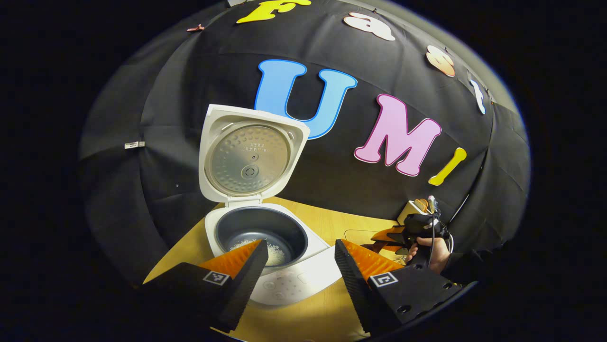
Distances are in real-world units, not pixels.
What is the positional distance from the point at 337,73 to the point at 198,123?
0.571m

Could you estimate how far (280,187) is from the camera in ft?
1.398

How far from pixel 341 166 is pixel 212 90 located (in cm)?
61.9

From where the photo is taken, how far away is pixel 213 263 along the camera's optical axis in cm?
8.3

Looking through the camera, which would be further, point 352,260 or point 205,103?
point 205,103

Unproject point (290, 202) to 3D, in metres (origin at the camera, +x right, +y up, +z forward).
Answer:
(-0.063, -0.150, 0.736)

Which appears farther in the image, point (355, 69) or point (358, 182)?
point (358, 182)

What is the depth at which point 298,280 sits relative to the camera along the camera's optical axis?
0.171 meters

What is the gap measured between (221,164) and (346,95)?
1.449ft

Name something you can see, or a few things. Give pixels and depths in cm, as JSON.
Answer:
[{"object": "inner pot", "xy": [261, 232], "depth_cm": 40.5}]

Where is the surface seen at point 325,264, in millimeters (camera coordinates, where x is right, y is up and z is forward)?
(37, -169, 214)

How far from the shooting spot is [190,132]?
0.497 meters

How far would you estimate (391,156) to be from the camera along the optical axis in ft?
1.758

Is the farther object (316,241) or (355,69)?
(355,69)

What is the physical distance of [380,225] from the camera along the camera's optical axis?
0.703 metres

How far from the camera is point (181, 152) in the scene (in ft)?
1.659

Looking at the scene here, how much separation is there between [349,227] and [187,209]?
794mm

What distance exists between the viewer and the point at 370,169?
0.581m
